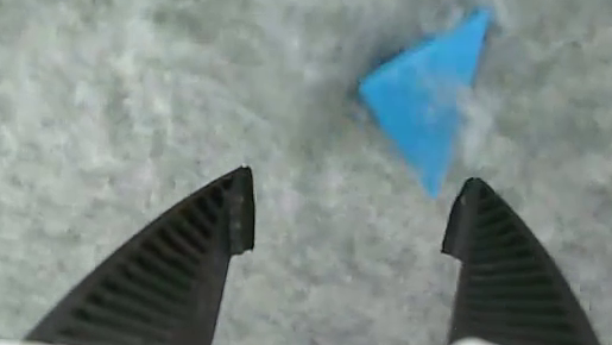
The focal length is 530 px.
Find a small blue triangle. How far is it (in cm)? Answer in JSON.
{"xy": [428, 95], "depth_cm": 13.1}
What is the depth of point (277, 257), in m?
0.156
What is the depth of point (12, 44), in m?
0.131
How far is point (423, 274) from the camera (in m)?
0.159
